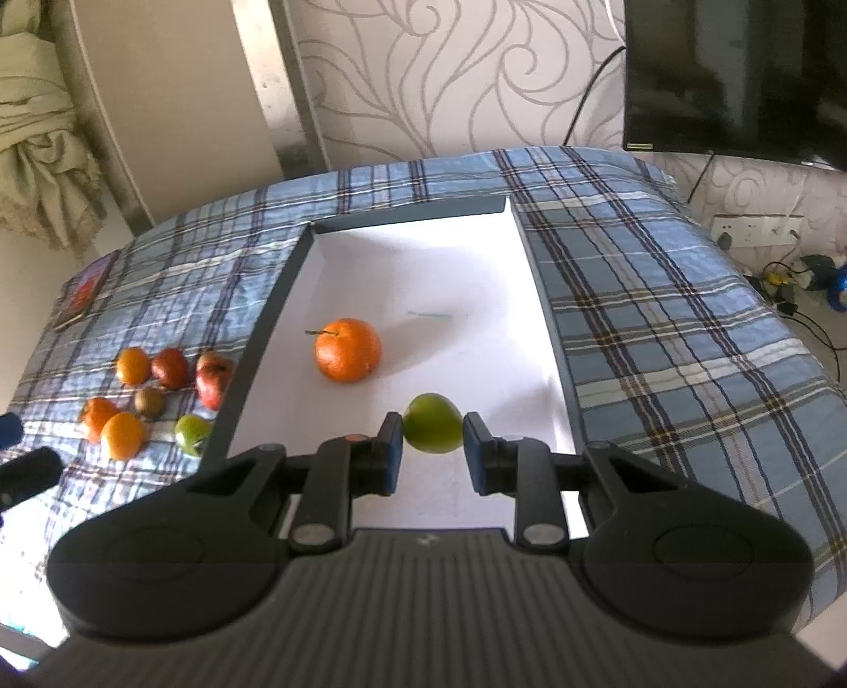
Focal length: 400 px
**Question:** Tell me the width of the large orange located at (348,347) in the real world. Tell me briefly.
**Answer:** Best guess: 3.9 cm.

**Question:** Which is further off, the green fruit located at (430,419) or the white tray? Tell me briefly.
**Answer:** The white tray is deeper.

**Question:** i need the depth for the large orange located at (348,347)
Tell me briefly.
**Answer:** The depth is 21.8 cm.

